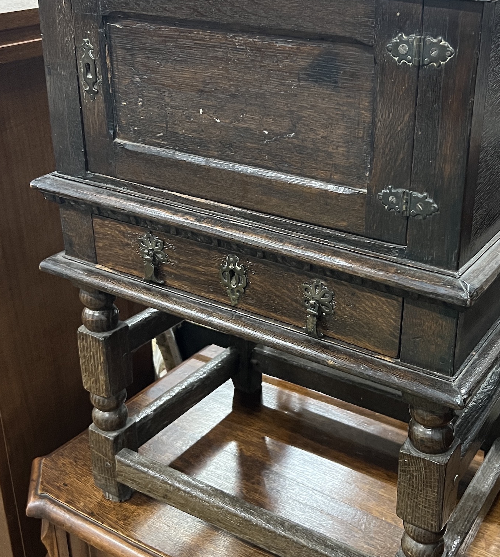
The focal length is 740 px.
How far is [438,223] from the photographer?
69cm

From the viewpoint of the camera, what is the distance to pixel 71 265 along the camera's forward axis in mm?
1029

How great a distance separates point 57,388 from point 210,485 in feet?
1.32

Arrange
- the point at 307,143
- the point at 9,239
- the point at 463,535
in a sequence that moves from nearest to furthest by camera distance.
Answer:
the point at 307,143, the point at 463,535, the point at 9,239

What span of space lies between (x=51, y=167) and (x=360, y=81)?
2.23ft

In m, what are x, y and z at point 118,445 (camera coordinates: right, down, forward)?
(-0.19, 0.24, 1.13)

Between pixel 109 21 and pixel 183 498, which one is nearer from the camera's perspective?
pixel 109 21

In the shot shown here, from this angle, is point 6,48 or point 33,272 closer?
point 6,48

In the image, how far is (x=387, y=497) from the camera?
116 centimetres

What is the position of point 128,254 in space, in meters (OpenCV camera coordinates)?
(-0.16, -0.03, 0.98)

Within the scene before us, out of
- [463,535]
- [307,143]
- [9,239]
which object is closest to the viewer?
[307,143]

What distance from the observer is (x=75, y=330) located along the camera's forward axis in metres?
1.36

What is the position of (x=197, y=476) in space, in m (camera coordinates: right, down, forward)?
(-0.08, 0.31, 1.20)

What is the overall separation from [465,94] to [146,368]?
3.54ft

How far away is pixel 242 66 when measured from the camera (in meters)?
0.77

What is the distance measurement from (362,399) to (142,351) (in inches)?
19.9

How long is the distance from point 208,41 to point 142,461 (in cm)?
63

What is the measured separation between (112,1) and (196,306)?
375 millimetres

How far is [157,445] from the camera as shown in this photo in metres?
1.29

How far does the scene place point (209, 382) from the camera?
1.30 m

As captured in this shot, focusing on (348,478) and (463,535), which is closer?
(463,535)

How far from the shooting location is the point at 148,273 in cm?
96

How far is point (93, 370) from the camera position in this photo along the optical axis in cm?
108
